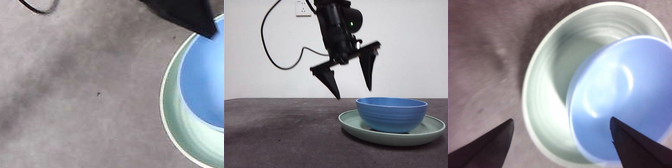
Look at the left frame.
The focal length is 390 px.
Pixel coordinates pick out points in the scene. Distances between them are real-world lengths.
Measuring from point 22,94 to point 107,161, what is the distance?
0.19 metres

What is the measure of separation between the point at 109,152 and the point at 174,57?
13.5 cm

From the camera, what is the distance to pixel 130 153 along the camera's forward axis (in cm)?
44.3

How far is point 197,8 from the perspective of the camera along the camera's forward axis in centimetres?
35.1

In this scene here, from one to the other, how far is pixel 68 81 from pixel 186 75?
20.6 cm

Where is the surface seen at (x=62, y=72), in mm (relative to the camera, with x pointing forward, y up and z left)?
(567, 16, 68)

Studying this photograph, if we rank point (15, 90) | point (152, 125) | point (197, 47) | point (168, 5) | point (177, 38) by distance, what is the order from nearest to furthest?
point (168, 5)
point (197, 47)
point (152, 125)
point (177, 38)
point (15, 90)

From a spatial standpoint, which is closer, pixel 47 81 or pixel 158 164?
pixel 158 164

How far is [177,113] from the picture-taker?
1.387 ft

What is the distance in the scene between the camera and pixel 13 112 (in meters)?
0.58

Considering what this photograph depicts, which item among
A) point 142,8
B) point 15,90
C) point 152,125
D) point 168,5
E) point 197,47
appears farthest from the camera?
point 15,90

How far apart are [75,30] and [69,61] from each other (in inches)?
2.14

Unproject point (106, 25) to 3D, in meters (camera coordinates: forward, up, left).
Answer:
(0.569, 0.083, 0.006)

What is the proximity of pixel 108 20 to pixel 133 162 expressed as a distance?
0.745 feet

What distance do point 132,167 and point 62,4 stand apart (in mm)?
321

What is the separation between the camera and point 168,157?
0.41m

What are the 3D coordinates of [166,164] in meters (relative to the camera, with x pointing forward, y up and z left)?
(0.411, -0.087, -0.058)

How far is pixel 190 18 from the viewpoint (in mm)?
355

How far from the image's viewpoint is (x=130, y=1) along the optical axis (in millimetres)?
569

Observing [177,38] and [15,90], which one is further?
[15,90]

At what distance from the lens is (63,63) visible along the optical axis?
1.889 ft

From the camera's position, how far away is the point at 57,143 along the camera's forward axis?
50.6 cm

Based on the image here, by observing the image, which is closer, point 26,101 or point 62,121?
point 62,121
